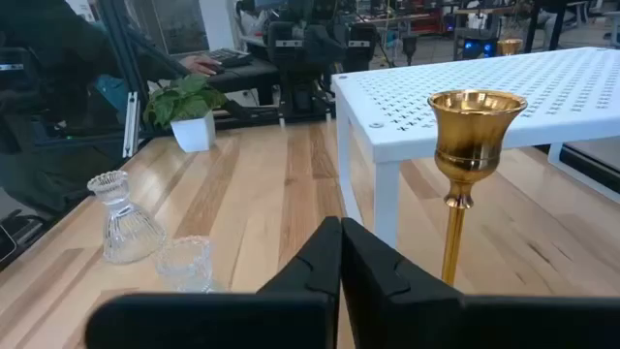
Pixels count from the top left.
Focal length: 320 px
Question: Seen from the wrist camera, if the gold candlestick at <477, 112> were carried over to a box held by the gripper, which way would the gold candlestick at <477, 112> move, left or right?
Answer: Left

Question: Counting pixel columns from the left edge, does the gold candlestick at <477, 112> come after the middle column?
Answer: Yes

